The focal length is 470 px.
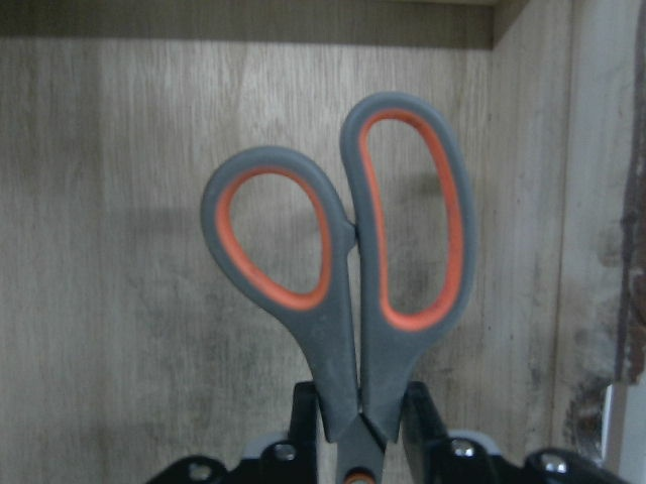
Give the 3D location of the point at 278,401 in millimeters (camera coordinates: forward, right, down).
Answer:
(195, -19, 66)

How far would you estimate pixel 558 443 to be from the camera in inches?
6.46

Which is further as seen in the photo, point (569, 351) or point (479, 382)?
point (479, 382)

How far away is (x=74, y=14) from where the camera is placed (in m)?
0.17

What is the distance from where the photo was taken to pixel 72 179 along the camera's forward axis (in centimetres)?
17.5

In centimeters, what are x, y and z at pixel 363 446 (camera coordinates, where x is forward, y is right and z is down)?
(14.9, 1.3, 6.4)

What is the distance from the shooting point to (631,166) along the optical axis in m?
0.13

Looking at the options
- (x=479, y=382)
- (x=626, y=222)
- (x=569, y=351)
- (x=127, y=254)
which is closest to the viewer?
(x=626, y=222)

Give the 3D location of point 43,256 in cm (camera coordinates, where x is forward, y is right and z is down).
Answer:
(17.7, -10.6, 0.5)

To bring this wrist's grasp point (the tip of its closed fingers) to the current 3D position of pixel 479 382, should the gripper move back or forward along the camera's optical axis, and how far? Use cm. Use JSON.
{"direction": "forward", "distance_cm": 4.5}

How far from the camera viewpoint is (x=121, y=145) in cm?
17.5

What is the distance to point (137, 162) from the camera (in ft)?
0.58

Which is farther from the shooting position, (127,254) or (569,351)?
(127,254)

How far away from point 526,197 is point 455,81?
5.5 cm

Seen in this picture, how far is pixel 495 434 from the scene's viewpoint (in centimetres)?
19.6

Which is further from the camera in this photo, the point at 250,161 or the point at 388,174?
the point at 388,174

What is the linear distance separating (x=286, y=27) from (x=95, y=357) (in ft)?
0.48

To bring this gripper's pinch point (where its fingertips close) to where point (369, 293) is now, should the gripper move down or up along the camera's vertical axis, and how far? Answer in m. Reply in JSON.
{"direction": "up", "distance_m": 0.043}

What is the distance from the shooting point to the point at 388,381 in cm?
14.3

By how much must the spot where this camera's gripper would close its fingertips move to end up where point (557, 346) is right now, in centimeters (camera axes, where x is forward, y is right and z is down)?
(0.1, 6.8, -2.2)

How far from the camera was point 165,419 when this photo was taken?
7.48 inches

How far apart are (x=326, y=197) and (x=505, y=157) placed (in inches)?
3.41

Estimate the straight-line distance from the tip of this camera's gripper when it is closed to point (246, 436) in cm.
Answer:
6.1

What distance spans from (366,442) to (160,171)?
12.1cm

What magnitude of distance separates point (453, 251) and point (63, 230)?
142 mm

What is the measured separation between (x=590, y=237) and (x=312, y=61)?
0.380 feet

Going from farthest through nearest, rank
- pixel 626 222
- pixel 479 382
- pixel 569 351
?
pixel 479 382, pixel 569 351, pixel 626 222
